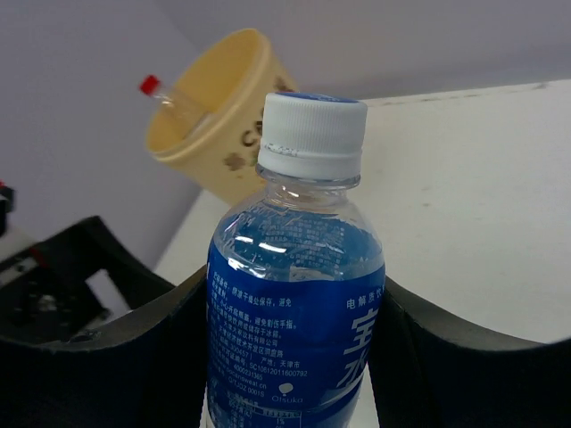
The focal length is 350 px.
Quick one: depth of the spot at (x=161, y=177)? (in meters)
Around 0.872 m.

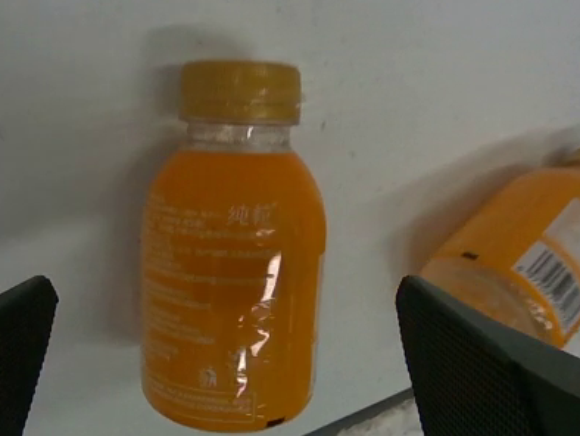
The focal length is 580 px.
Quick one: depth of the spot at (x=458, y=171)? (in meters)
Around 0.275 m.

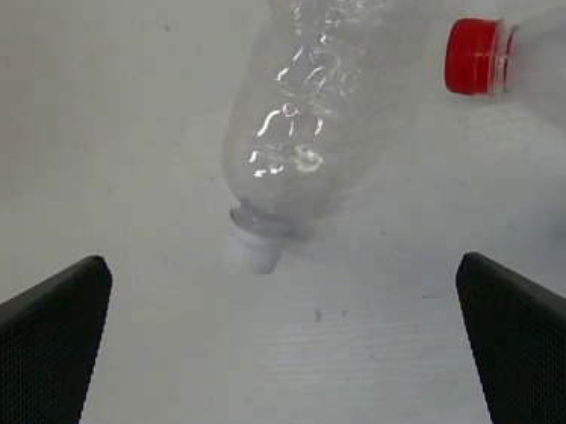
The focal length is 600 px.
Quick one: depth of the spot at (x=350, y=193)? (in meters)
Around 0.310 m.

